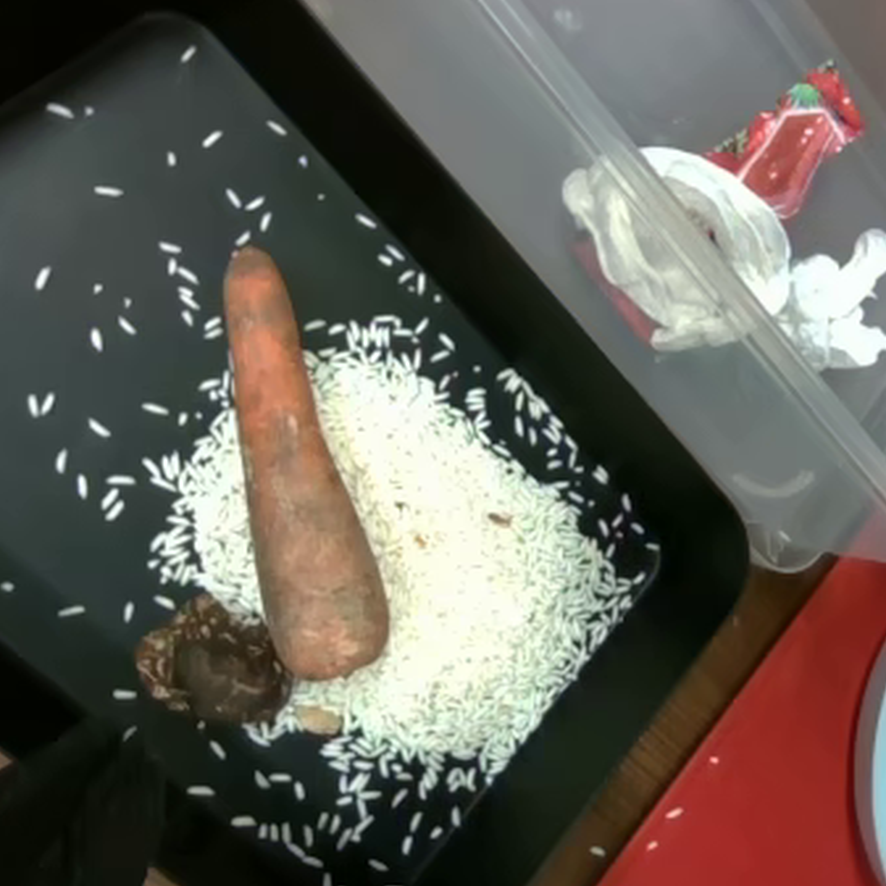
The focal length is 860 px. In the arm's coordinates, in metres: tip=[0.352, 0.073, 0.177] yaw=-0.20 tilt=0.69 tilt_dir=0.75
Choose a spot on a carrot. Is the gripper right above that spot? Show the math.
Carrot: pixel (298, 471)
Going straight down, the gripper lands at: (323, 628)
Gap right in the image ≈ -0.008 m
Gap up in the image ≈ 0.042 m
Image right, in the arm's axes = (cos(yaw), sin(yaw)) = (cos(-0.20), sin(-0.20)) = (0.980, -0.199)
Image up, in the arm's axes = (-sin(yaw), cos(yaw)) = (0.199, 0.980)
Move = gap right * image right + gap up * image up = -0.008 * (0.980, -0.199) + 0.042 * (0.199, 0.980) = (0.001, 0.043) m
Goal = tip + move = (0.352, 0.073) + (0.001, 0.043) = (0.353, 0.116) m
Length of the move = sqrt(0.001^2 + 0.043^2) = 0.043 m
Lined up (within 0.02 m)? 0.043 >= 0.02, so no
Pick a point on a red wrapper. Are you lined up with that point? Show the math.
Red wrapper: pixel (782, 130)
Going straight down, the gripper lands at: (323, 628)
Gap right in the image ≈ 0.162 m
Gap up in the image ≈ 0.178 m
Image right, in the arm's axes = (cos(yaw), sin(yaw)) = (cos(-0.20), sin(-0.20)) = (0.980, -0.199)
Image up, in the arm's axes = (-sin(yaw), cos(yaw)) = (0.199, 0.980)
Move = gap right * image right + gap up * image up = 0.162 * (0.980, -0.199) + 0.178 * (0.199, 0.980) = (0.194, 0.142) m
Goal = tip + move = (0.352, 0.073) + (0.194, 0.142) = (0.546, 0.215) m
Length of the move = sqrt(0.194^2 + 0.142^2) = 0.240 m
Lined up (within 0.02 m)? 0.240 >= 0.02, so no
